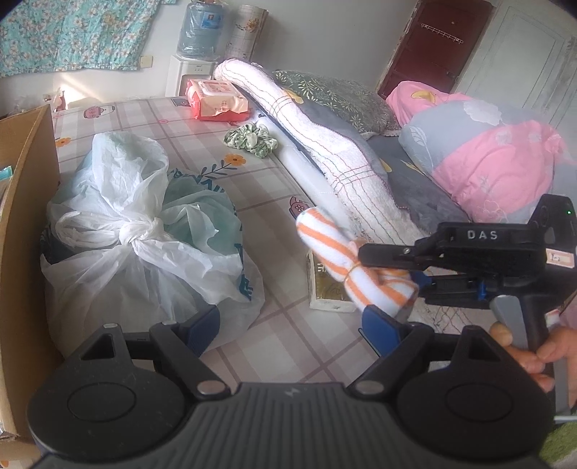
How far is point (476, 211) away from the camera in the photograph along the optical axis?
19.26 inches

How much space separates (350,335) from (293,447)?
0.245 metres

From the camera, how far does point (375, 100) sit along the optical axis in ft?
2.449

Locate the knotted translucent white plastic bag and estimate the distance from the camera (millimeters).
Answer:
[144, 231], 165 millimeters

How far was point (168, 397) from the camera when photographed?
0.174 ft

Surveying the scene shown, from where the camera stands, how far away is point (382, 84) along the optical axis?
248.5 centimetres

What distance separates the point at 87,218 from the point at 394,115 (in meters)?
0.941

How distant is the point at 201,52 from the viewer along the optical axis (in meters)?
1.283

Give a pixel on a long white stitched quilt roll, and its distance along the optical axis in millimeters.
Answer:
[317, 137], 448 millimeters

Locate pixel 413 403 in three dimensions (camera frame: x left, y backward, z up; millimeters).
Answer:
(-29, -51, -37)

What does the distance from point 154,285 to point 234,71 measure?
60.6 centimetres

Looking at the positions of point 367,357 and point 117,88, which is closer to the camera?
point 367,357

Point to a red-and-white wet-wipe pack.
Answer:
(216,97)

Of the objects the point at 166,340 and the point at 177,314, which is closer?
the point at 166,340

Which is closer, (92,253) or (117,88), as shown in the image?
(92,253)

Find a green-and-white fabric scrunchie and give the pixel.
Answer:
(251, 139)

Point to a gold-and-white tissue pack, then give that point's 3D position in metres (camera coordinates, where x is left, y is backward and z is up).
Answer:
(330, 289), at (-0.041, -0.274, -0.043)

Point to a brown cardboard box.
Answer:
(25,224)

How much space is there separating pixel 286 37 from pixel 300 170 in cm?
193.3

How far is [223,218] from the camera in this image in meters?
0.229

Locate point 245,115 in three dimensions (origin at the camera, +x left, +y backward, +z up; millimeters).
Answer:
(95, -509, 276)

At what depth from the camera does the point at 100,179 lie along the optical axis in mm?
168

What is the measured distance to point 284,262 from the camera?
0.311 meters
